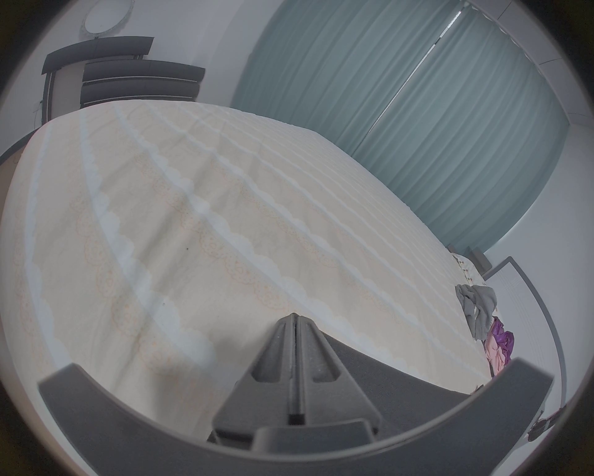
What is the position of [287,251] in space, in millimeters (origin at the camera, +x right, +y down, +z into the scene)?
(-8, 13, 152)

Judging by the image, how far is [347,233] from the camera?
234mm

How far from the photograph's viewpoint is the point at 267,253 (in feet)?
0.454

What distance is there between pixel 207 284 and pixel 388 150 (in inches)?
62.21

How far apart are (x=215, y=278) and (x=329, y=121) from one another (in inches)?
64.44

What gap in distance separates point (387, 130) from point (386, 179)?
1.425 ft

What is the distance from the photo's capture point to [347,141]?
50.53 inches

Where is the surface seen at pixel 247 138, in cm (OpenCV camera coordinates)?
(-10.4, -20.8, 29.5)

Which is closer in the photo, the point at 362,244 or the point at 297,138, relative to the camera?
the point at 362,244

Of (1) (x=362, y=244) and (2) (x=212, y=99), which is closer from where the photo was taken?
(1) (x=362, y=244)

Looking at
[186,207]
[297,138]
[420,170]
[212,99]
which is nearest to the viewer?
[186,207]

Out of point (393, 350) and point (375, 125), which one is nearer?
point (393, 350)

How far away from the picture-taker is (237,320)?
0.301 ft

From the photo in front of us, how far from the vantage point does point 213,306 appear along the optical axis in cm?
8.9

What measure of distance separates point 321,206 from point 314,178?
0.317ft

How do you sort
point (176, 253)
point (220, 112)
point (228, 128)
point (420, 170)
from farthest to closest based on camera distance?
1. point (420, 170)
2. point (220, 112)
3. point (228, 128)
4. point (176, 253)

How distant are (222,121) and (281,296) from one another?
409mm

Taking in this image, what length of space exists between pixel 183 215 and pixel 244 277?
0.073 metres

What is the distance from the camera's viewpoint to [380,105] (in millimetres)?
1010

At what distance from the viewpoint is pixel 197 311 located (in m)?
0.082

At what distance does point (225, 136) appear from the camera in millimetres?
253

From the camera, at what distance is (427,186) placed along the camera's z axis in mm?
1138

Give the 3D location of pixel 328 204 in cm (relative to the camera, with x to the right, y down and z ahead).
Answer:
(5.3, -5.5, 26.3)
